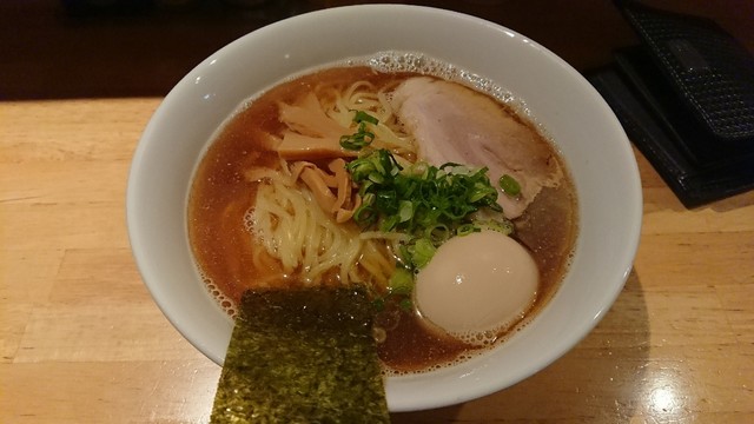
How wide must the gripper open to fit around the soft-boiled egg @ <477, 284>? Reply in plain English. To fit around the soft-boiled egg @ <477, 284>, the fingers should spread 0.046 m.
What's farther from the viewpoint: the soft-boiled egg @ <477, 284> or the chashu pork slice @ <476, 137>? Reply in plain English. Comparing the soft-boiled egg @ <477, 284> with the chashu pork slice @ <476, 137>, the object at greater depth is the chashu pork slice.
